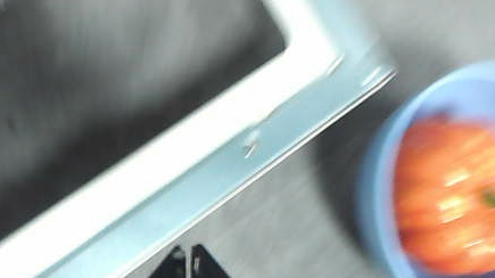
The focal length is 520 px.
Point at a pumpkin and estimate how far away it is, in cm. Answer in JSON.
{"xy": [468, 190], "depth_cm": 25.7}
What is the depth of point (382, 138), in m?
0.267
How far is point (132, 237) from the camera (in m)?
0.229
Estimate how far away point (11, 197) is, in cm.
25.6
